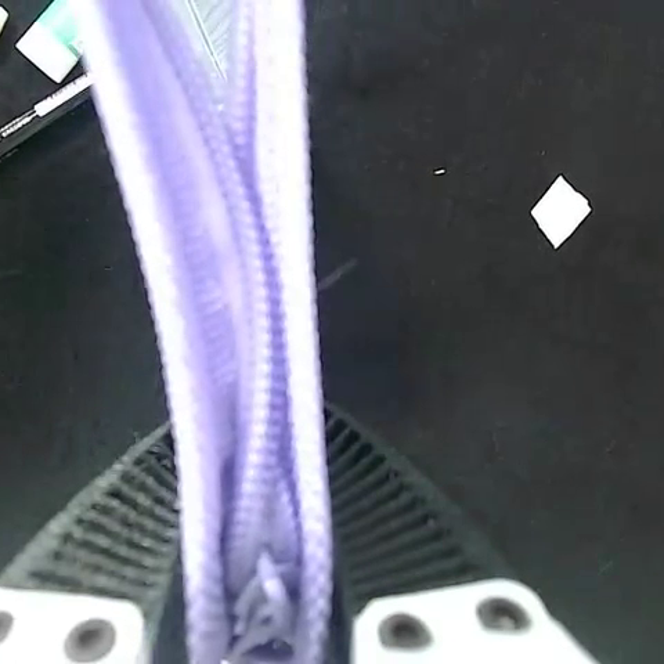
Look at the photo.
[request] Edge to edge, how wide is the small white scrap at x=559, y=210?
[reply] 2 cm
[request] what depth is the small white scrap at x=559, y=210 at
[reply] 27 cm
